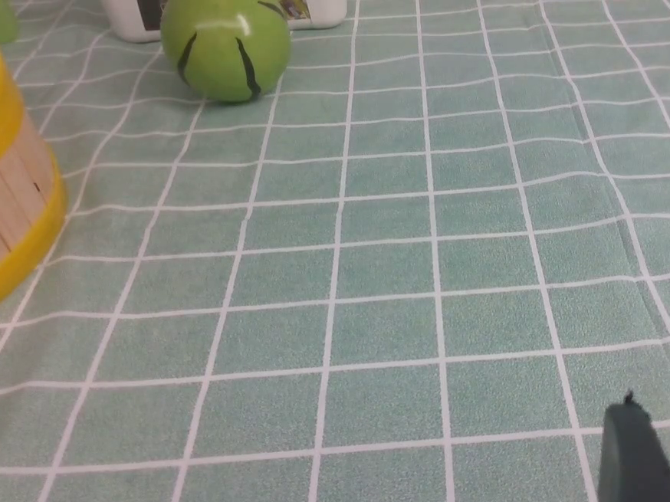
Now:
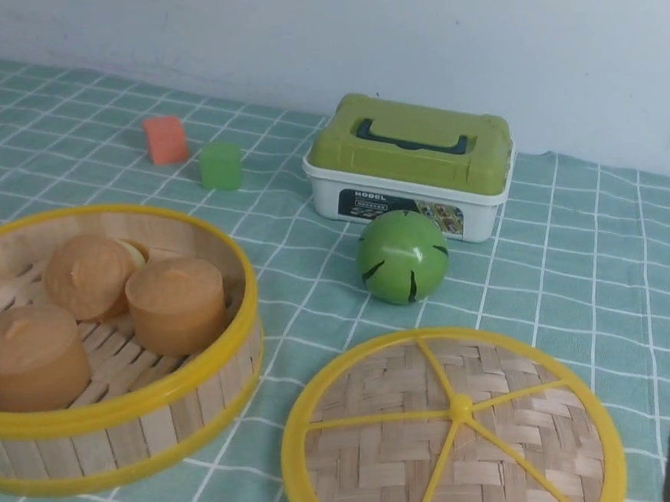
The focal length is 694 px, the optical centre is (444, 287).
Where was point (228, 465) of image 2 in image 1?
[32, 318]
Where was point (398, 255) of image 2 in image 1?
[216, 28]
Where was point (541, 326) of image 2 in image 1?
[430, 88]
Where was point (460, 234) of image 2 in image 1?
[307, 17]
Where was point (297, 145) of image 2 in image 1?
out of view
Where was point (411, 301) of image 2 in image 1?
[254, 91]
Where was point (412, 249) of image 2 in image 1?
[234, 16]
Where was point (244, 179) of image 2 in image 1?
[21, 28]
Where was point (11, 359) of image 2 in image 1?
out of view
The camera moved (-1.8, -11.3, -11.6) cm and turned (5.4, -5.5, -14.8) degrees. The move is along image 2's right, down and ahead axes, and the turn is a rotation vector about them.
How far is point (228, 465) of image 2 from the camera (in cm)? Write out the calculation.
Same point in image 1: (32, 318)
Lens distortion: small
Corrected for the turn = (32, 318) rotated by (-5.4, 5.5, 14.8) degrees = (114, 287)
Shift in y = 287 - 465 = -178 px
Pixels from centre = 287 - 287 = 0 px
Depth = (focal length * move down - pixels from centre * move ahead) / shift = (694 * (-11.3) - 0 * (-11.6)) / (-178) = (-7842.2 - 0) / (-178) = -7842.2 / (-178) = 44.1 cm
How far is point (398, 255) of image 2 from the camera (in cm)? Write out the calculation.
Same point in image 1: (216, 28)
Lens distortion: small
Corrected for the turn = (216, 28) rotated by (-5.4, 5.5, 14.8) degrees = (354, 66)
Shift in y = 66 - 255 = -189 px
Pixels from centre = 66 - 287 = -221 px
Depth = (focal length * move down - pixels from centre * move ahead) / shift = (694 * (-11.3) - (-221) * (-11.6)) / (-189) = (-7842.2 - 2563.6) / (-189) = -10405.8 / (-189) = 55.1 cm
